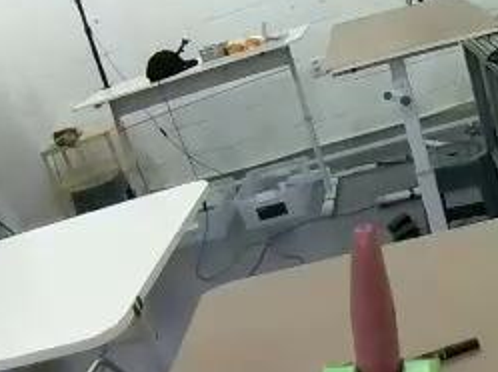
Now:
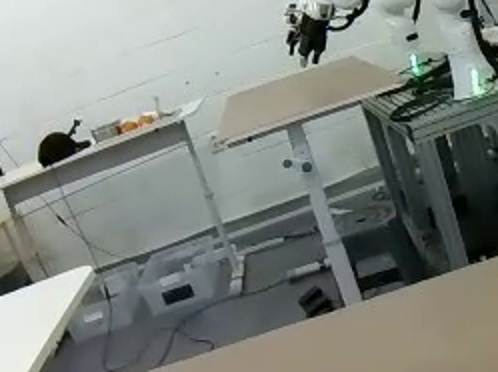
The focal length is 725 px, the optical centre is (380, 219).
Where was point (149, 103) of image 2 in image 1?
[255, 27]
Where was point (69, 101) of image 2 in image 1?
[175, 20]
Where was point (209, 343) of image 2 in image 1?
[298, 258]
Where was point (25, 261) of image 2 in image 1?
[125, 169]
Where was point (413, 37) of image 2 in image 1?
out of view
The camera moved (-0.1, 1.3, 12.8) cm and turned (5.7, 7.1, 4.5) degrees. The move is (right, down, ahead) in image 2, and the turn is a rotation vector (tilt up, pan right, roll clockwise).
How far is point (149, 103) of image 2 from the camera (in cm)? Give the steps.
Same point in image 1: (255, 27)
Lens distortion: too large to triangulate
Depth by eye ≈ 391.4 cm
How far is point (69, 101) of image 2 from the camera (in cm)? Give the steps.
Same point in image 1: (175, 20)
Lens distortion: too large to triangulate
Depth by eye ≈ 382.4 cm
